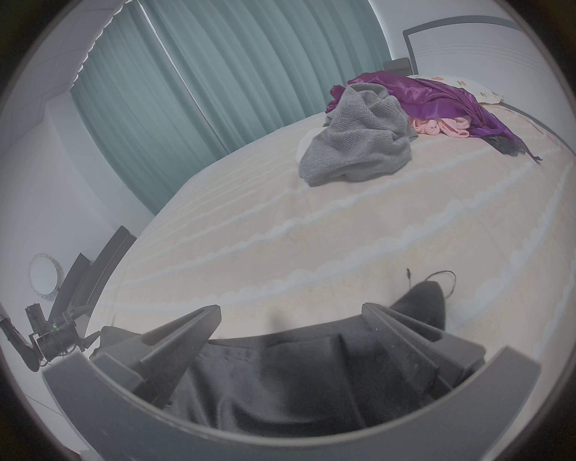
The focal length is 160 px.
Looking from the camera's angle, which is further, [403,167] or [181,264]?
[181,264]

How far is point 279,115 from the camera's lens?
1130mm

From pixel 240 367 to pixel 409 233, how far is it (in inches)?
7.18

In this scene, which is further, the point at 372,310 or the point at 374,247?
the point at 374,247

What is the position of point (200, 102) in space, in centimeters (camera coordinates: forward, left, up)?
(101.7, 77.7, 113.9)

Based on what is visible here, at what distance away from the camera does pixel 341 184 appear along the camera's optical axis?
209 millimetres

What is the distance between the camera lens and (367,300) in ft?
0.334

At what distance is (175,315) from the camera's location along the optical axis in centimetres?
16.7

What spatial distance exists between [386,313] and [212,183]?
621mm

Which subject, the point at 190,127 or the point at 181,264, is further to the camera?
the point at 190,127

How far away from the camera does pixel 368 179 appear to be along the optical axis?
192mm

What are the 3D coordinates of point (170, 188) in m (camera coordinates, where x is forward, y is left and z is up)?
(1.712, 1.541, 0.559)

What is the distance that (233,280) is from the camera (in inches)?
6.75

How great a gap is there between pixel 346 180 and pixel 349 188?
0.020 metres

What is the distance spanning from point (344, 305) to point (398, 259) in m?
0.058

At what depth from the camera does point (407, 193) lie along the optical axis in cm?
14.9

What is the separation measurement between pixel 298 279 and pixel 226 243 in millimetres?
140

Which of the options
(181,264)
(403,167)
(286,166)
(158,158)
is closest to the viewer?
(403,167)

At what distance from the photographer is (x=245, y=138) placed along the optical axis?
4.183 ft

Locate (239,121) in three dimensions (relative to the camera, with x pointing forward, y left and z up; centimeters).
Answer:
(116.3, 42.3, 95.6)

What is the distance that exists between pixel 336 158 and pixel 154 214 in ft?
9.353

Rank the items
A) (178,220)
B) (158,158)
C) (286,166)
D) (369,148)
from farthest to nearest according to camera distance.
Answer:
(158,158) > (178,220) > (286,166) > (369,148)

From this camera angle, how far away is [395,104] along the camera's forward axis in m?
0.161
